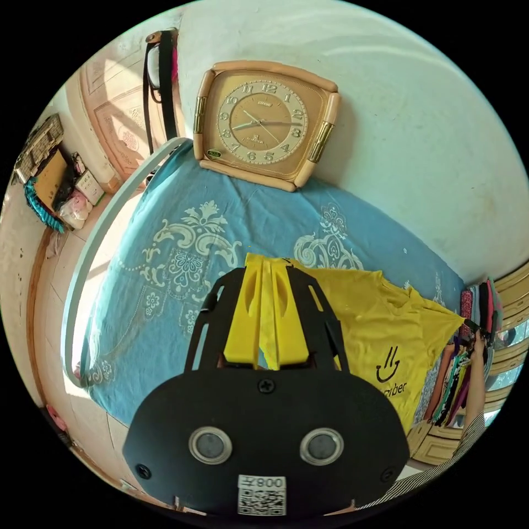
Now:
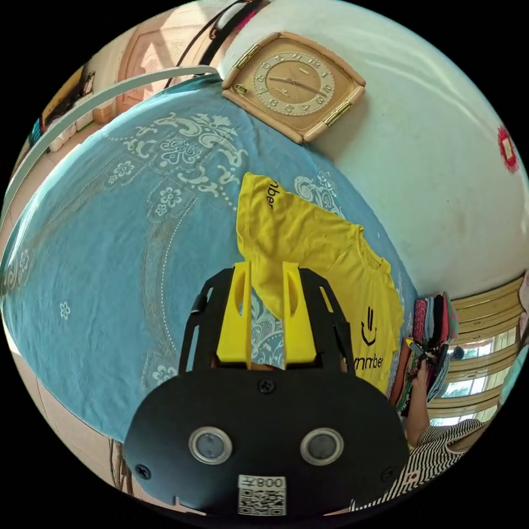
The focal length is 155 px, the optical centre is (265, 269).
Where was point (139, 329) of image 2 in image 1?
hidden
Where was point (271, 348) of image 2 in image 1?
hidden
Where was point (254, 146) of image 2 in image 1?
[246, 228]
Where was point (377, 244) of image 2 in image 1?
[404, 264]
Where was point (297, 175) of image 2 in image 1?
[296, 238]
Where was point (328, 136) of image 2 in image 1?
[322, 165]
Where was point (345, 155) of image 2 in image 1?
[348, 174]
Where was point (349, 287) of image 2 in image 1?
[363, 336]
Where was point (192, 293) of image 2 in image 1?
hidden
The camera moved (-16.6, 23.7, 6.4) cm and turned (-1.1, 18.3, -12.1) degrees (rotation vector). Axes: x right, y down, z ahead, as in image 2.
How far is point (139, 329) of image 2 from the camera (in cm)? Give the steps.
In image 1: hidden, so can't triangulate
Depth by eye ≈ 20.6 cm
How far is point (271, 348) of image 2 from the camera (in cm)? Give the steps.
In image 1: hidden, so can't triangulate
Depth by eye ≈ 32.9 cm
